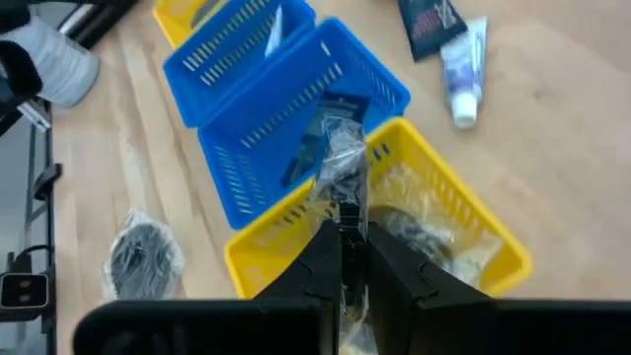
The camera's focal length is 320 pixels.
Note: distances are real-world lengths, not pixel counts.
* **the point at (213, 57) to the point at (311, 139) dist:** 7.0 inches
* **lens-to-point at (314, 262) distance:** 2.9 inches
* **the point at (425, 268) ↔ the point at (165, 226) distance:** 13.0 inches
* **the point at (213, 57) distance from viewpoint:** 14.1 inches
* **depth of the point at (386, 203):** 8.6 inches
